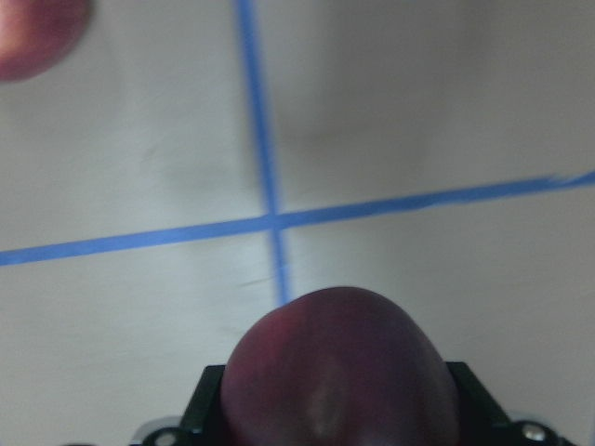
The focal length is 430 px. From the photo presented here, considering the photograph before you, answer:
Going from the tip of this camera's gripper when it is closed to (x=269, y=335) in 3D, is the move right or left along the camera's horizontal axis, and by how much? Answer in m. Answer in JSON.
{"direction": "left", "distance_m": 0.022}

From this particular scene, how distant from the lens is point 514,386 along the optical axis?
33.0 centimetres

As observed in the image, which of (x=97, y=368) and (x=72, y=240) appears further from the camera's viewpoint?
(x=97, y=368)

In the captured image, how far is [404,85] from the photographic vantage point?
25.0 cm

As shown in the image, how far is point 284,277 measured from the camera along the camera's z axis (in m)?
0.292

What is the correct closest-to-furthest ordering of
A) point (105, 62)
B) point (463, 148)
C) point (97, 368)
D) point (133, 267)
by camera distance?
point (105, 62) < point (463, 148) < point (133, 267) < point (97, 368)

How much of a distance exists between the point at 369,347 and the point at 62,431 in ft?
1.058

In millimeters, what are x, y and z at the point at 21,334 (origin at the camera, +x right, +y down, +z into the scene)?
(-196, 78, 302)

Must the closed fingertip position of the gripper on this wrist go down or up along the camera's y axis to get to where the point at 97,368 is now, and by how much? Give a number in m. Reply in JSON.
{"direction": "down", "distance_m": 0.047}

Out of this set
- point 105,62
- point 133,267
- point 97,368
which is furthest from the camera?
point 97,368

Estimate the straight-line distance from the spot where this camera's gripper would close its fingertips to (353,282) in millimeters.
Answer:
138

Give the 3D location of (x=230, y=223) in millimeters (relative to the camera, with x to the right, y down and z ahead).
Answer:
(-45, -1, 277)

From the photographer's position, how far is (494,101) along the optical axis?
0.836 feet

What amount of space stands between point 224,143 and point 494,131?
163 millimetres

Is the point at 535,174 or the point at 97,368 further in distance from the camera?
the point at 97,368

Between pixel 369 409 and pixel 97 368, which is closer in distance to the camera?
pixel 369 409

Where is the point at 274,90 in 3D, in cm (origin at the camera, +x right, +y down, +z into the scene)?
(-1.5, -7.8, 24.9)

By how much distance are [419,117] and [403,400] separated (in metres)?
0.188

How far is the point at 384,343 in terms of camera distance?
0.119 metres

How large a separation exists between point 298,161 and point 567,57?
166 millimetres

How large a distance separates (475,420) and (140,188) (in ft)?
0.729

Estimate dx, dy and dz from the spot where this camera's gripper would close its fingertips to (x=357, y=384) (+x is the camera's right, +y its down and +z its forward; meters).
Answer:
(0.002, -0.016, -0.049)

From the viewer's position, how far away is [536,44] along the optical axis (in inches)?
9.60

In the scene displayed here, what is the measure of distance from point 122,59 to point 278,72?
8.8 centimetres

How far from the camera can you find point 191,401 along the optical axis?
0.409 ft

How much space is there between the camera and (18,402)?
0.323m

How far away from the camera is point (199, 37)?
239 millimetres
